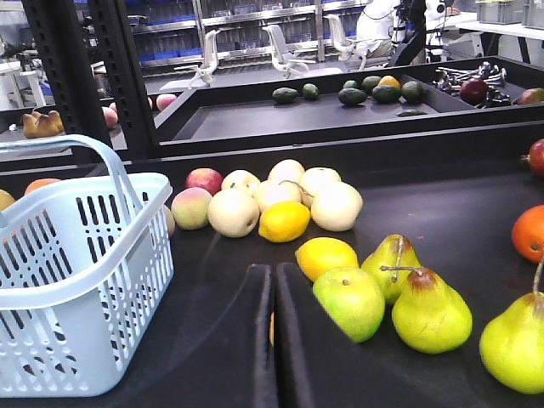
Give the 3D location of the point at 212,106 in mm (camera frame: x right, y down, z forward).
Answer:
(-220, -331, 1652)

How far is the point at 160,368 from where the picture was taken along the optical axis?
461 millimetres

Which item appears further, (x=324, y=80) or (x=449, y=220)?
(x=324, y=80)

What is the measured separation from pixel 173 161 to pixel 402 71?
1.040 m

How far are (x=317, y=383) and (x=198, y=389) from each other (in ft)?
0.058

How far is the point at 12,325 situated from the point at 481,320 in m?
0.476

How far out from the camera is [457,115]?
95.1cm

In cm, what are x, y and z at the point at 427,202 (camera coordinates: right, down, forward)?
(27.8, 2.1, 74.1)

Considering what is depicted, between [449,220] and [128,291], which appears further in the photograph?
[449,220]

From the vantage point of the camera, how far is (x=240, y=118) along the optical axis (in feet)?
4.705

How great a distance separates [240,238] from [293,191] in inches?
4.75

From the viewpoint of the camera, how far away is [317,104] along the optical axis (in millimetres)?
1493

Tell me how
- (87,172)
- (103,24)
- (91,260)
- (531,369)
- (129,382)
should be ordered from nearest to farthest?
(531,369) → (129,382) → (91,260) → (103,24) → (87,172)

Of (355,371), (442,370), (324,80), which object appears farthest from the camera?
(324,80)

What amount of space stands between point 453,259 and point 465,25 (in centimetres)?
259.6

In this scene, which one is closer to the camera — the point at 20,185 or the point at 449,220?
the point at 449,220

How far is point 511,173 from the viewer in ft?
2.657

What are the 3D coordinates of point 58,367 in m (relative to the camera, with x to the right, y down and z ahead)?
(-0.205, 0.173, 0.416)

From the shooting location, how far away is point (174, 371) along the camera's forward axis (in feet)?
0.219

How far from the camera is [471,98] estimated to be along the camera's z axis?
4.019ft

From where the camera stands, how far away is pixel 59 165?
1057mm

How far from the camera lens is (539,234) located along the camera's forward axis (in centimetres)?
52.8

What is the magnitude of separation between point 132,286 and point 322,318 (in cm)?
42.1
